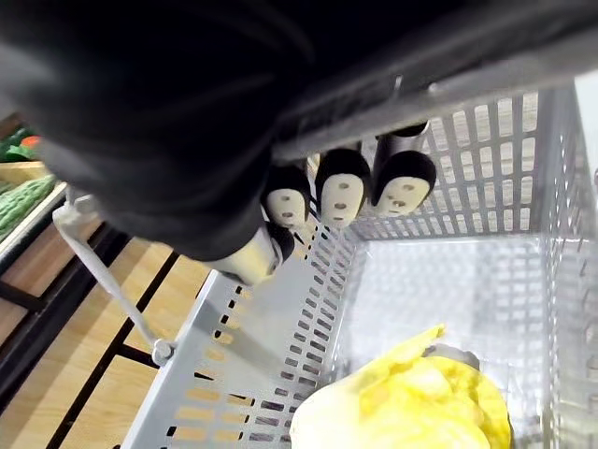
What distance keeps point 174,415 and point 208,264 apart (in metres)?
0.16

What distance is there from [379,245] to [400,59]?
0.33 meters

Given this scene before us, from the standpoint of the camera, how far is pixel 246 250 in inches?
3.38

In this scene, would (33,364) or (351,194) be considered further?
(33,364)

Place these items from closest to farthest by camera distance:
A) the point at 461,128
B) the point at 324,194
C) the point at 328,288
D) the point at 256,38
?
1. the point at 256,38
2. the point at 324,194
3. the point at 461,128
4. the point at 328,288

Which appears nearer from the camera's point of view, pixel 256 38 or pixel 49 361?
pixel 256 38

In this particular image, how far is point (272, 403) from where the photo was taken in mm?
259

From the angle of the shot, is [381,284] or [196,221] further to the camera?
[381,284]

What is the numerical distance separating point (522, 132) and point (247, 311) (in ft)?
0.85

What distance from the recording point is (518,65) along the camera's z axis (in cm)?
4.7

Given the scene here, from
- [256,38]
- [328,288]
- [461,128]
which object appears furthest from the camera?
[328,288]

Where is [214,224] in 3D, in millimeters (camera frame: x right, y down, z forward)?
(-19, -3, 68)

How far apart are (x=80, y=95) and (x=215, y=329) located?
0.616 feet

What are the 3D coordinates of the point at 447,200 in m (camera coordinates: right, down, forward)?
(0.165, -0.037, 0.299)

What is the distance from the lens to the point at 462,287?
30.7 cm

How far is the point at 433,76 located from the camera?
0.177 feet

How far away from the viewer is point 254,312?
0.791ft

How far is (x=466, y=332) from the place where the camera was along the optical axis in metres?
0.28

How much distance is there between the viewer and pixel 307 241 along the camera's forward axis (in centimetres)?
29.1

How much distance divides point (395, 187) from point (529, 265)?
0.29 metres

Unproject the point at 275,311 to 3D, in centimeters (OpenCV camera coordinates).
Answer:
(-1.6, 7.1, 26.7)

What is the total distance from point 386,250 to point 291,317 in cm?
15.8

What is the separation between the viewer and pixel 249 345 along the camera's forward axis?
9.38 inches
